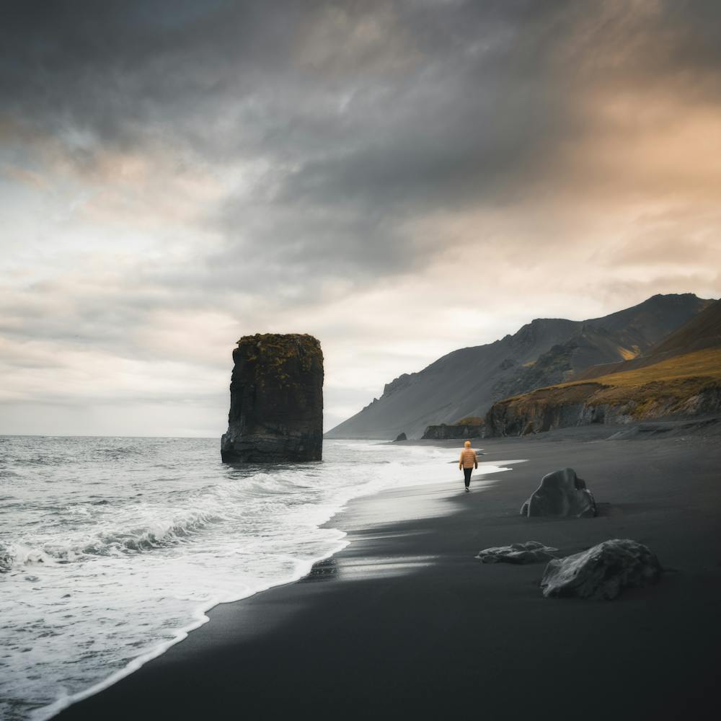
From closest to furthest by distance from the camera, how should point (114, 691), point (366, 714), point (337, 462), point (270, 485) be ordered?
point (366, 714), point (114, 691), point (270, 485), point (337, 462)

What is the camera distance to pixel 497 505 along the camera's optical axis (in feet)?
42.6

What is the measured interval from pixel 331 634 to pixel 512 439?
256 feet

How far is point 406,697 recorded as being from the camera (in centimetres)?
339

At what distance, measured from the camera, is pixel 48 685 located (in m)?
4.09

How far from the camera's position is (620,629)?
413 cm

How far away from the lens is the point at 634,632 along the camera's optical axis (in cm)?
404

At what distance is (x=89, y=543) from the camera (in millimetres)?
10125

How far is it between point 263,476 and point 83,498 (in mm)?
7785

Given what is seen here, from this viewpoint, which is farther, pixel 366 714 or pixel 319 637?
pixel 319 637

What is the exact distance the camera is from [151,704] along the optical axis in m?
3.61

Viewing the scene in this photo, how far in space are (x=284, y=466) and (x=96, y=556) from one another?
31617 mm

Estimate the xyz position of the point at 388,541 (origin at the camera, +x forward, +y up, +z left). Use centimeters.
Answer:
(972, -343, -54)

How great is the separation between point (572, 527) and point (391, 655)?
565cm

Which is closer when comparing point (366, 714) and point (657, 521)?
point (366, 714)

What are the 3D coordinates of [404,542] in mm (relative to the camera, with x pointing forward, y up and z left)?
(9477, -3361, -819)

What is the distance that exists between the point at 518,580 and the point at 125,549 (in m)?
7.76

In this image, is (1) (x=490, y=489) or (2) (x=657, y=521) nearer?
(2) (x=657, y=521)

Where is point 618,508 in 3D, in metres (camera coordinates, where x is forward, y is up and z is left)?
(9.84, -2.84, -4.95)

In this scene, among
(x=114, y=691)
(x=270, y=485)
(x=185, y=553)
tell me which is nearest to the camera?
(x=114, y=691)

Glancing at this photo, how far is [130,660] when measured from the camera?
4504 mm

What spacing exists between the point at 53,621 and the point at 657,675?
6.01 meters

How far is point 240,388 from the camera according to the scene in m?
48.8
